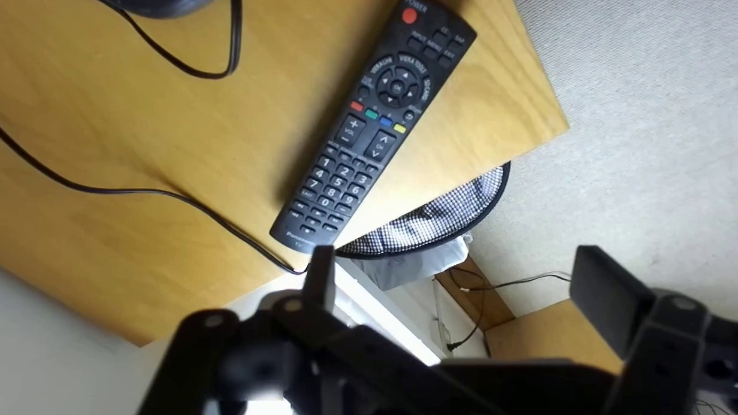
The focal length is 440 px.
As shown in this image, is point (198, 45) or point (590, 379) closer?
point (590, 379)

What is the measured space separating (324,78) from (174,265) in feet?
0.749

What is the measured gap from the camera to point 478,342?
1.553m

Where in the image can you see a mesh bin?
(424, 225)

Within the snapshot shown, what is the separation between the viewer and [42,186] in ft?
1.128

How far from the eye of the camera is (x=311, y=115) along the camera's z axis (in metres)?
0.306

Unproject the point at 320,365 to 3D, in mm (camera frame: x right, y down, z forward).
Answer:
(-10, 34, 94)

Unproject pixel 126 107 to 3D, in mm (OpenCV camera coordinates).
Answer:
(-167, -69, 303)

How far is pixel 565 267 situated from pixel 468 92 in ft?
4.416

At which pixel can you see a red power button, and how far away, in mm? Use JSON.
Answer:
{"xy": [409, 15], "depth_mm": 253}

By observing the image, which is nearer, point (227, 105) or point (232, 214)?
point (227, 105)

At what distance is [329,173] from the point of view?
0.309 m

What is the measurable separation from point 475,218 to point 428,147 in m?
0.528

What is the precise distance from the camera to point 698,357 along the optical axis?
8.7 centimetres

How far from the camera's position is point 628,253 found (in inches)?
56.10

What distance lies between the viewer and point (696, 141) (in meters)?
1.168

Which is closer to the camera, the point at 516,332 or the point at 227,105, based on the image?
the point at 227,105

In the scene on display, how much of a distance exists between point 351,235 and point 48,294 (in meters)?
0.316

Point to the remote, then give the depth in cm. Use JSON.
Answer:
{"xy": [364, 132], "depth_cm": 29.0}

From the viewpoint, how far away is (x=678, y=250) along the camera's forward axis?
1.412 m
